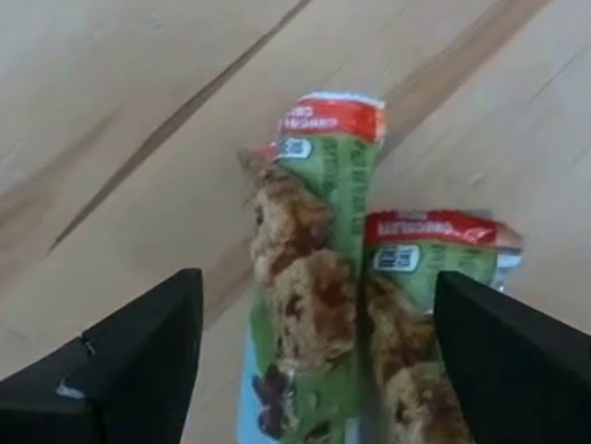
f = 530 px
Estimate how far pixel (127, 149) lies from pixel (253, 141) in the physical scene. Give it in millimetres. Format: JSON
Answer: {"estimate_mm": 33}
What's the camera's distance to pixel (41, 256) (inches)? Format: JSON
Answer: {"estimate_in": 5.4}
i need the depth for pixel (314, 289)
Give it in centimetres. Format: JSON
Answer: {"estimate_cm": 11.2}
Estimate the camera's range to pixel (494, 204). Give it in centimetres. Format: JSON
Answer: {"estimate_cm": 14.1}
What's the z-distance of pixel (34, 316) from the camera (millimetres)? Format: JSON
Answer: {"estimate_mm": 137}
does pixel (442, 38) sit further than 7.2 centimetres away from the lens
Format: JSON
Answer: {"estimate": true}
